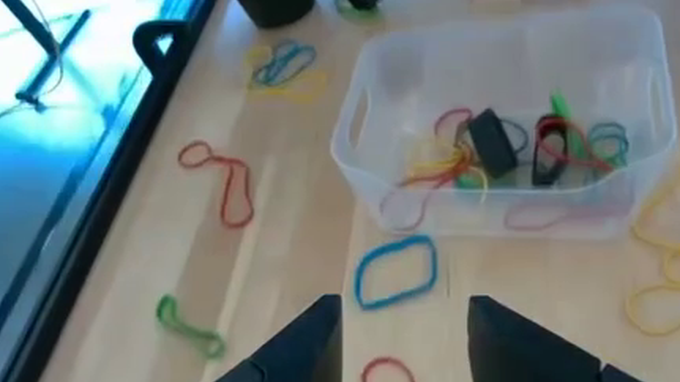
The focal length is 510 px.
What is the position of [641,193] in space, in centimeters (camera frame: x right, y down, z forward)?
(16.9, 0.2, 28.4)

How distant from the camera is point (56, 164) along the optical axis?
223.2 centimetres

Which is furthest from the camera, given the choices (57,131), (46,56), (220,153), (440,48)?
(46,56)

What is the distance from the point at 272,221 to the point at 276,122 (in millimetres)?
122

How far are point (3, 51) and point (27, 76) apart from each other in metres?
0.496

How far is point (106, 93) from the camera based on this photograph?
2.488 m

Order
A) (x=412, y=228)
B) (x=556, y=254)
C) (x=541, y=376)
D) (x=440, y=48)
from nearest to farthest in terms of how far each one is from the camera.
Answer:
(x=541, y=376), (x=556, y=254), (x=412, y=228), (x=440, y=48)

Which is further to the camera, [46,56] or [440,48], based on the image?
[46,56]

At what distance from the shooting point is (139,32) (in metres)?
0.640

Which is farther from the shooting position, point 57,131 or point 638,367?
point 57,131

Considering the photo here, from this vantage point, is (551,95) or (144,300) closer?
(551,95)

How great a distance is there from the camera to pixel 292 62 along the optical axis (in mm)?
558

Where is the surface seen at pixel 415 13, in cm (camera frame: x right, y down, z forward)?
(7.9, -18.4, 54.7)

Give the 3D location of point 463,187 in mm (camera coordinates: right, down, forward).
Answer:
(89, -2, 373)

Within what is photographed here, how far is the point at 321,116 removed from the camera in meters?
0.486

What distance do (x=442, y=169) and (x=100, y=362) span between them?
0.300 m

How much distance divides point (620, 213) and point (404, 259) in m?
0.139

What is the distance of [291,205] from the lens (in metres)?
0.423

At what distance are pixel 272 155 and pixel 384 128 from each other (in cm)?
10.6

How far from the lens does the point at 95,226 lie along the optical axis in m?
0.464

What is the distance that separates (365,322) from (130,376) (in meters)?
0.179

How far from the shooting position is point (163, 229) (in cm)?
45.2

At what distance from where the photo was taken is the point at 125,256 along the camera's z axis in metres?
0.445
